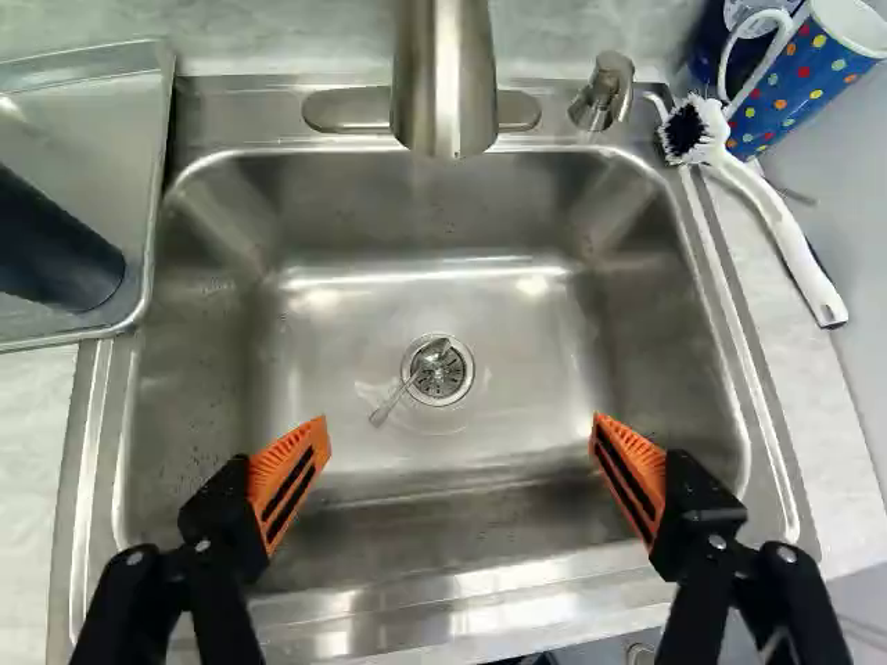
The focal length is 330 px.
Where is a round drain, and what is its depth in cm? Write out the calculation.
Position in the image: (444, 373)
Edge pixels: (401, 370), (473, 370)
Size in pixels = 473 − 401 = 72 px
Real size ≈ 11.4 cm
Depth = focal length × real size ÷ size in pixels = 330 × 11.4 ÷ 72 = 52.2 cm
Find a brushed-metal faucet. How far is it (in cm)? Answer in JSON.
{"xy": [444, 82], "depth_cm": 13.7}
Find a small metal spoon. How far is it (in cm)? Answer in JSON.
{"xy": [410, 381], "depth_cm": 51.5}
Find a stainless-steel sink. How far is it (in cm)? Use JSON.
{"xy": [320, 326], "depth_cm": 50.6}
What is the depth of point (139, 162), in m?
0.316
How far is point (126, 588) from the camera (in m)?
0.090
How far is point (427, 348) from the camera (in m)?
0.530
